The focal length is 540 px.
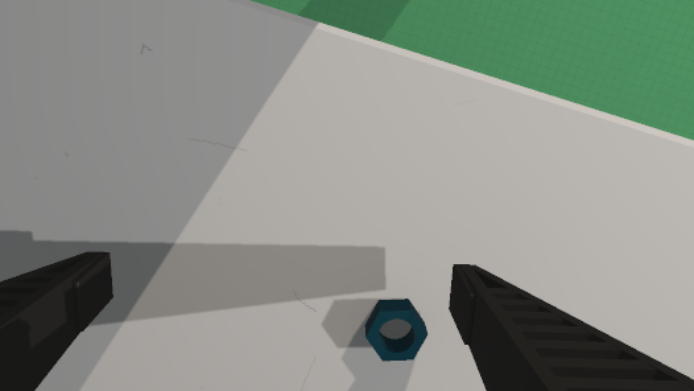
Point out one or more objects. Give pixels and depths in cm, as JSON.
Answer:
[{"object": "nut", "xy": [397, 345], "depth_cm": 16.6}]

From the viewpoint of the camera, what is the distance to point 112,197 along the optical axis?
161 mm

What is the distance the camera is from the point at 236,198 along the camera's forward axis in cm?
16.1

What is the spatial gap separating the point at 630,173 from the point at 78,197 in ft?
0.538

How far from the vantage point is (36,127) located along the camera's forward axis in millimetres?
157

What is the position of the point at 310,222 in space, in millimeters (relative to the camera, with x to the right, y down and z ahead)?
(-11, 8, 162)

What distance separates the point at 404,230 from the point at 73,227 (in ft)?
0.335

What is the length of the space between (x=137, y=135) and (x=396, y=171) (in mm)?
77

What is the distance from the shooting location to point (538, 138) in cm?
15.6

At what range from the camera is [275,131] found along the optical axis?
15.6 centimetres

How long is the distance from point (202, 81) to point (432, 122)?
0.067 metres

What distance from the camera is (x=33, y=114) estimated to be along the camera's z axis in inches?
6.14

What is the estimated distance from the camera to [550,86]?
0.890 metres

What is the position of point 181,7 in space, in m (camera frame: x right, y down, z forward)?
(-0.047, -0.053, 0.149)

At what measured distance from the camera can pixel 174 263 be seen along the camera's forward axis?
0.166 meters
